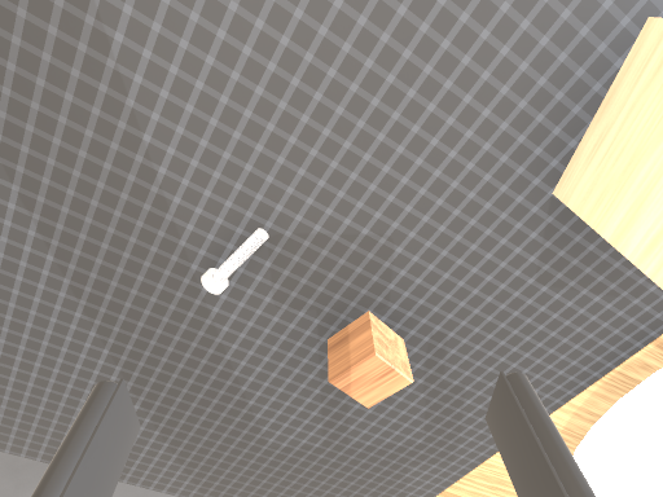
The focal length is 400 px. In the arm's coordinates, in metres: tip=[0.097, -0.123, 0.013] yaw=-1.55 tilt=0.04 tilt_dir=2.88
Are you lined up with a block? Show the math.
Block: pixel (368, 361)
Where the gripper would land: (316, 260)
Error right in the image ≈ 0.023 m
Error up in the image ≈ -0.034 m
Image right, in the arm's axes = (cos(yaw), sin(yaw)) = (cos(-1.55), sin(-1.55)) = (0.021, -1.000)
Image up, in the arm's axes = (-sin(yaw), cos(yaw)) = (1.000, 0.021)
Move = error right · image right + error up · image up = 0.023 · (0.021, -1.000) + (-0.034) · (1.000, 0.021) = (-0.034, -0.024) m
Goal = tip + move = (0.097, -0.123) + (-0.034, -0.024) = (0.063, -0.147) m
Length of the move = √((-0.034)² + (-0.024)²) = 0.042 m
Lined up (within 0.02 m)? 0.042 ≥ 0.02, so no
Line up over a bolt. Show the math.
Bolt: pixel (220, 275)
Where the gripper would land: (316, 260)
Error right in the image ≈ -0.041 m
Error up in the image ≈ -0.002 m
Image right, in the arm's axes = (cos(yaw), sin(yaw)) = (cos(-1.55), sin(-1.55)) = (0.021, -1.000)
Image up, in the arm's axes = (-sin(yaw), cos(yaw)) = (1.000, 0.021)
Move = error right · image right + error up · image up = -0.041 · (0.021, -1.000) + (-0.002) · (1.000, 0.021) = (-0.003, 0.041) m
Goal = tip + move = (0.097, -0.123) + (-0.003, 0.041) = (0.094, -0.082) m
Length of the move = √((-0.003)² + 0.041²) = 0.041 m
Already lined up (within 0.02 m)? 0.041 ≥ 0.02, so no
